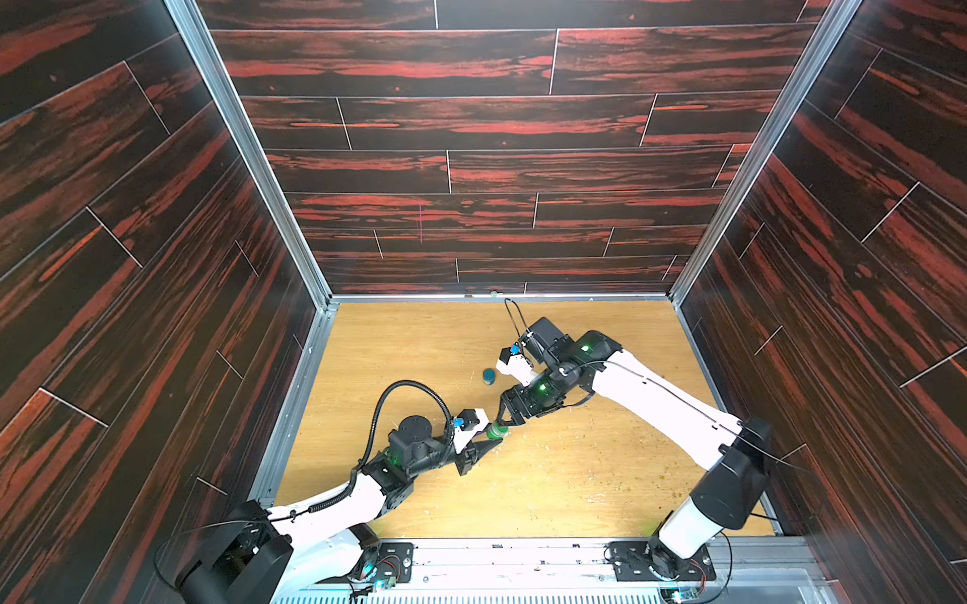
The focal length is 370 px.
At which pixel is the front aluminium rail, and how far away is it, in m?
(448, 570), 0.751 m
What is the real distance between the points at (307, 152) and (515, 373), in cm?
71.1
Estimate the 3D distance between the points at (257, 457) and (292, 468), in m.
0.117
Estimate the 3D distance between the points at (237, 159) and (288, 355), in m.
0.509
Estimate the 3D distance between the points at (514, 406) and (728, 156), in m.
0.808
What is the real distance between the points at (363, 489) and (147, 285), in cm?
49.4
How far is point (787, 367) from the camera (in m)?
0.805
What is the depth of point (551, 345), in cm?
60.9
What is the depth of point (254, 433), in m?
0.906
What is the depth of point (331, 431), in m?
0.940
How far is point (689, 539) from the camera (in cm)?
59.2
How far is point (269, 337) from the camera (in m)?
0.955
